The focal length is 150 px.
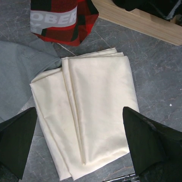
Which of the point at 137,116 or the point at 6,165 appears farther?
the point at 137,116

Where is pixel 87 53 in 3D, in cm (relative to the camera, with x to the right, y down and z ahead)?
(-0.8, -8.3, 32.7)

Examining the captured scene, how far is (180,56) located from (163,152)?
1.386 ft

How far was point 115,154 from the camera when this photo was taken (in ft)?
1.10

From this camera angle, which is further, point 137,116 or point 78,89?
point 78,89

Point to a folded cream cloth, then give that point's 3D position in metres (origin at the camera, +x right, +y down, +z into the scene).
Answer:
(103, 84), at (0.028, -0.016, 0.331)

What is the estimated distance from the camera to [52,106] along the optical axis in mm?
297

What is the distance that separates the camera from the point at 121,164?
0.35 meters

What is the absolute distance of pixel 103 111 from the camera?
33.2cm

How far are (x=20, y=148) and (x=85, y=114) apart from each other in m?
0.21

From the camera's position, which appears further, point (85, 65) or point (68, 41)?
point (85, 65)

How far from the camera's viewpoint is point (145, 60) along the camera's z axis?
0.39 m

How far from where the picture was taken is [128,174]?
358mm

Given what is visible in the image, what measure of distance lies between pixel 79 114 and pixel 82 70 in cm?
9.3

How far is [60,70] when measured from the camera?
0.30 meters

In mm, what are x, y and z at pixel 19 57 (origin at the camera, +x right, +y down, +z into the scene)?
(-143, -66, 286)

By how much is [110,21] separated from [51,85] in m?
0.22

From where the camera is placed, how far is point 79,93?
1.035 ft
